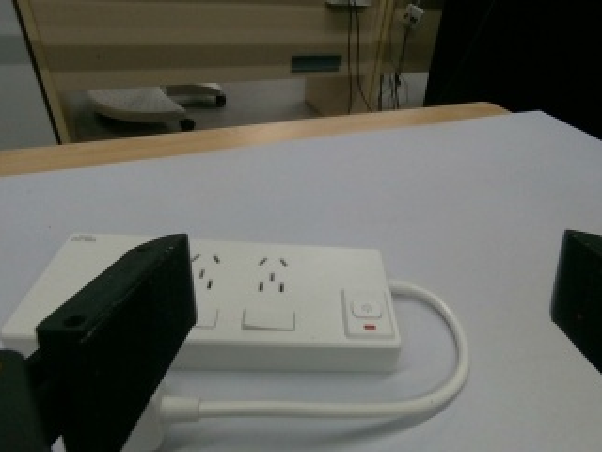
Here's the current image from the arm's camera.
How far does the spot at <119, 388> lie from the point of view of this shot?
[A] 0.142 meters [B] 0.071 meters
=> B
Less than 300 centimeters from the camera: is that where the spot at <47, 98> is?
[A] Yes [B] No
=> A
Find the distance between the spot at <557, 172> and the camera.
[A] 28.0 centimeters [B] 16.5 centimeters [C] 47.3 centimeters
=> C
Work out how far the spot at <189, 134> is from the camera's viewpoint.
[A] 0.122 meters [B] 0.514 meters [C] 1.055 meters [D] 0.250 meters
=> B
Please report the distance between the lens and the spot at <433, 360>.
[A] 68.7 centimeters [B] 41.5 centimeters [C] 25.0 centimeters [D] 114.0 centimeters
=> C
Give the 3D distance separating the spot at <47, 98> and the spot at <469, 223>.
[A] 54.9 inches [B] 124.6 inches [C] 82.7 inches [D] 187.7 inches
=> A
